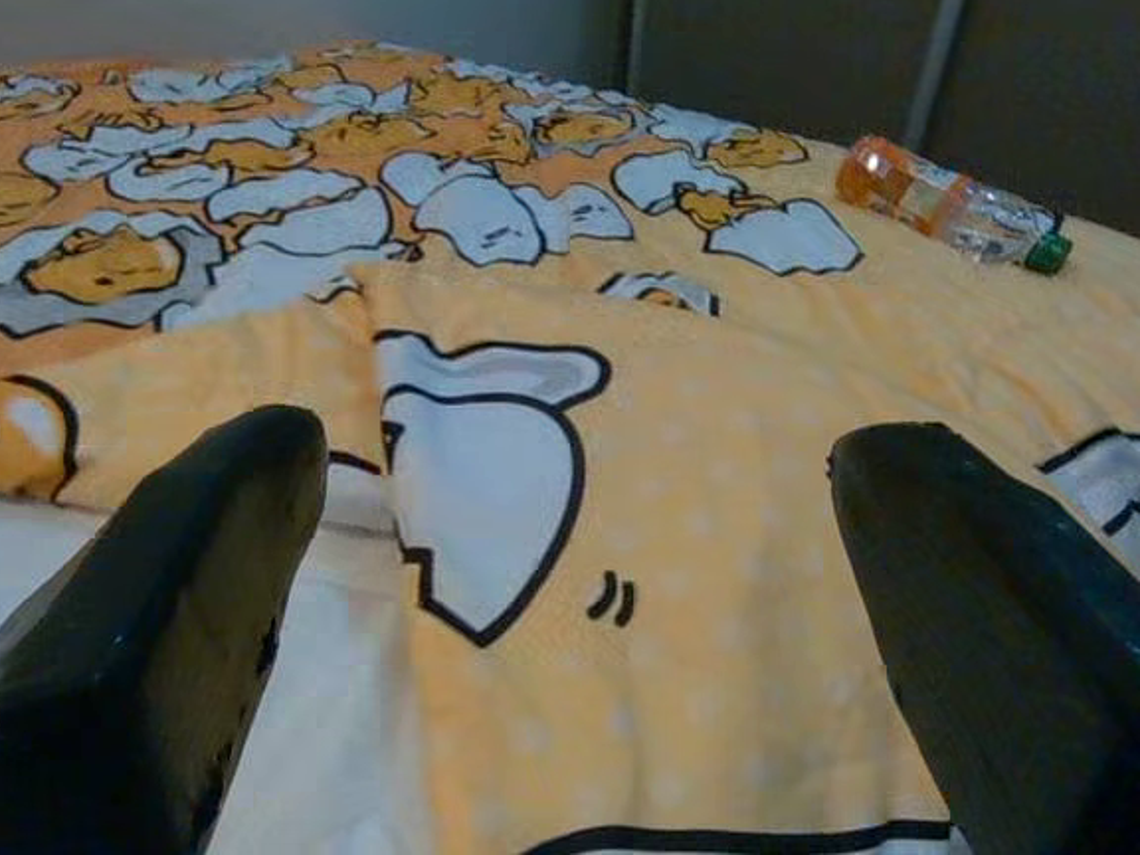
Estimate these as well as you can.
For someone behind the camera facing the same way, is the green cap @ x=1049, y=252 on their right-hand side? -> yes
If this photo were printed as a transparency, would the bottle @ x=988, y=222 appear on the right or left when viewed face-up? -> right
